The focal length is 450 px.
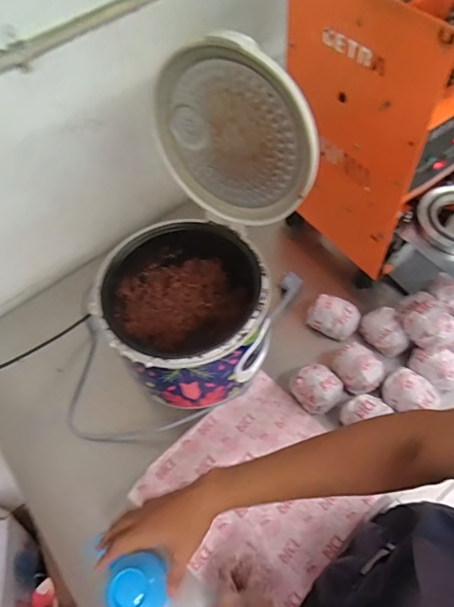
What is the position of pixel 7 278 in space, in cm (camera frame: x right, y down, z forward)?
(-44.1, -5.1, 90.2)

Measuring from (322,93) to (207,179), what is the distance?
0.690 feet

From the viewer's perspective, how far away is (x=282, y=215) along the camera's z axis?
63.4cm

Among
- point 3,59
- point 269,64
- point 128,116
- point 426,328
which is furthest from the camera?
point 128,116

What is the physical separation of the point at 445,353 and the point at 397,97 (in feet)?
1.309

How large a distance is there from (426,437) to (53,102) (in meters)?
0.703

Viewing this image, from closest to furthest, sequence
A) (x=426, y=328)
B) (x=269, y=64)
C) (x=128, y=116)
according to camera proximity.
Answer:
(x=269, y=64) → (x=426, y=328) → (x=128, y=116)

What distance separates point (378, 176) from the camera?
0.658 m

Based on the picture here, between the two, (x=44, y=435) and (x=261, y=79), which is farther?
(x=44, y=435)

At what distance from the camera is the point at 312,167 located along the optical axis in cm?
56.4

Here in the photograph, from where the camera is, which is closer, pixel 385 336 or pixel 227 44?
pixel 227 44

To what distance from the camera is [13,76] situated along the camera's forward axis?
2.136 ft

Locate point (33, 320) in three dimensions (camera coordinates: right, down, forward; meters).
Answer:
(-0.452, 0.040, 1.045)

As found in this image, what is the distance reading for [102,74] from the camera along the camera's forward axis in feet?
2.377

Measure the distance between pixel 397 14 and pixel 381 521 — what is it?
61.4 centimetres

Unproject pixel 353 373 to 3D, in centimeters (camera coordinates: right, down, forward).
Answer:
(20.5, 11.4, 72.9)

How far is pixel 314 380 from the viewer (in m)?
0.713

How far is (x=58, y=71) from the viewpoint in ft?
2.250

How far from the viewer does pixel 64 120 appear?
74.2 cm

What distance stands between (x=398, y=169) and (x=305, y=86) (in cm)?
20.1

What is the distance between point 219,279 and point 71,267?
15.81 inches

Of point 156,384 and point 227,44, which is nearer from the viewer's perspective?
point 227,44

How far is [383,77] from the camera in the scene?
55.7cm
